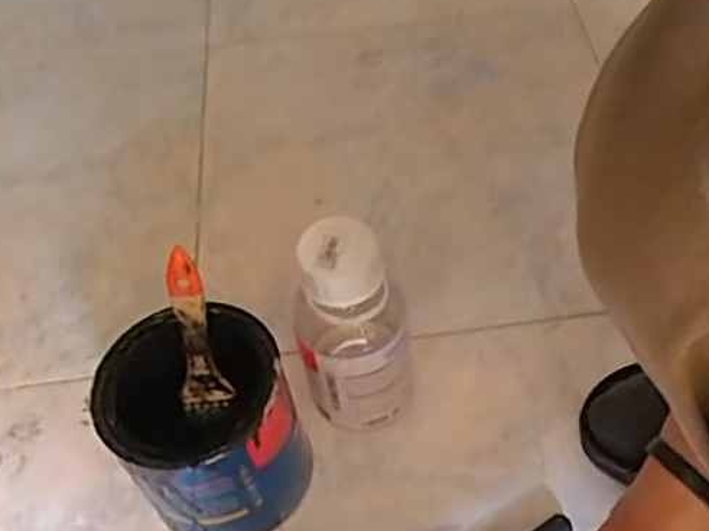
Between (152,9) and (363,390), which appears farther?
(152,9)

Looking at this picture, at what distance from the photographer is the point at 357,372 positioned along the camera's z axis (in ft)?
1.779

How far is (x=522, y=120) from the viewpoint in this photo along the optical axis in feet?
2.561

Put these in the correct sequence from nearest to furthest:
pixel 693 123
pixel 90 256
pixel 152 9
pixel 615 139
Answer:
1. pixel 693 123
2. pixel 615 139
3. pixel 90 256
4. pixel 152 9

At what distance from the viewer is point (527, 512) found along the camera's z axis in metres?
0.563

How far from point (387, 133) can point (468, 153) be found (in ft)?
0.266

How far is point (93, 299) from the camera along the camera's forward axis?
27.34 inches

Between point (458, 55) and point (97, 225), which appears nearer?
point (97, 225)

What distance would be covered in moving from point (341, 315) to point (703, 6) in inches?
14.23

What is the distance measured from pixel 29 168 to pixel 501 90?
449 mm

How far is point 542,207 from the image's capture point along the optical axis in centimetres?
71.7

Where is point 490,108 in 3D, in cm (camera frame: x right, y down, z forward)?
(13.0, -15.0, 80.1)

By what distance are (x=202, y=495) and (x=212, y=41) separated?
0.548m

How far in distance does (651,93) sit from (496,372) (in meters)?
0.480

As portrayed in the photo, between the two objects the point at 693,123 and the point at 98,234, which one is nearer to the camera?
the point at 693,123

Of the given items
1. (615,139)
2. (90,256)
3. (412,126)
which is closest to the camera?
(615,139)

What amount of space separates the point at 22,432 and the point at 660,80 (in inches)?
23.03

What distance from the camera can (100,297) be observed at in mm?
693

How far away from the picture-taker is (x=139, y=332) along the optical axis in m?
0.531

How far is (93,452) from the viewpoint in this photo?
0.622m

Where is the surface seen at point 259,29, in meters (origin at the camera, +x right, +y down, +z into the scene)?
(-0.100, -0.251, 0.903)

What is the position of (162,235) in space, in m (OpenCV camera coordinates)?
(-0.161, -0.025, 0.731)

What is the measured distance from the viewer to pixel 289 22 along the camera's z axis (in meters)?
0.899
